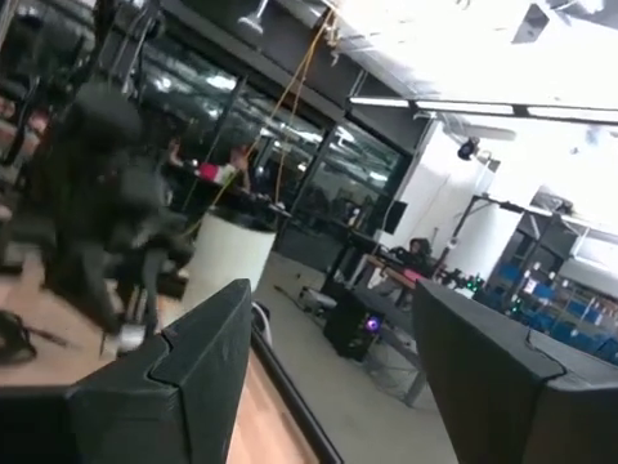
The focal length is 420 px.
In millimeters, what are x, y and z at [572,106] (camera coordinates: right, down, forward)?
(1863, -888, 2968)

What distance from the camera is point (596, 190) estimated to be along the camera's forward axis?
4.637 m

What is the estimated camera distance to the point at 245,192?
15.327ft

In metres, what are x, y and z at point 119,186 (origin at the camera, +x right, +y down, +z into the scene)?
(-0.166, -0.040, 0.362)

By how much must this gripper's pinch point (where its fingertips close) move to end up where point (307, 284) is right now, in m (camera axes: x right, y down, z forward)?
(-0.034, 0.605, 4.930)

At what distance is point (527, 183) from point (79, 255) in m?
5.205

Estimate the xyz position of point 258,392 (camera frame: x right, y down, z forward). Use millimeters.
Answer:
(-68, 214, 560)

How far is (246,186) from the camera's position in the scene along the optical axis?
4.802 meters

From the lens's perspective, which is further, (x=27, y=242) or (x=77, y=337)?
(x=77, y=337)

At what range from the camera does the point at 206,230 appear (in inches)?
22.96

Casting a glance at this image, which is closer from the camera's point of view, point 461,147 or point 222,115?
point 222,115

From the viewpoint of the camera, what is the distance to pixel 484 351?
7.5cm

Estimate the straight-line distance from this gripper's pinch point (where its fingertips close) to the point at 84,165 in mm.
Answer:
336

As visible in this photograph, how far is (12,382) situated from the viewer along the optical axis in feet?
1.198

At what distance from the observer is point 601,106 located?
280.4 cm

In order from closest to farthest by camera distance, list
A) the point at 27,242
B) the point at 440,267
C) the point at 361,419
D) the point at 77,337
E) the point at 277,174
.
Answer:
1. the point at 27,242
2. the point at 77,337
3. the point at 361,419
4. the point at 440,267
5. the point at 277,174

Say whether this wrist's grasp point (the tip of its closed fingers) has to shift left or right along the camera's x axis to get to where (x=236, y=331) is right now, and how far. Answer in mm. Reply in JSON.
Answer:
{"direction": "left", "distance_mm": 23}

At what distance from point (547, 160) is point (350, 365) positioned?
10.635 feet

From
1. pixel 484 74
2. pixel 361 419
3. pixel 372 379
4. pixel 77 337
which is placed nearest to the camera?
pixel 77 337

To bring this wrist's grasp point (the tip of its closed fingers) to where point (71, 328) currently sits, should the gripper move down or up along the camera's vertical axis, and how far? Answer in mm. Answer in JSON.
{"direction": "down", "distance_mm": 95}

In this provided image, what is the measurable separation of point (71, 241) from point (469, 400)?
1.143 feet

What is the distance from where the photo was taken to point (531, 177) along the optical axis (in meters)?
4.776

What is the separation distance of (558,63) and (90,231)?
3.710m

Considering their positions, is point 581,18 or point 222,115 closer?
point 581,18

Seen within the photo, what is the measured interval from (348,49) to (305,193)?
173.5 centimetres

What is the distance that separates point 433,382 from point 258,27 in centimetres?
499.3

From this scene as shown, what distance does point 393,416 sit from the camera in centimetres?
287.8
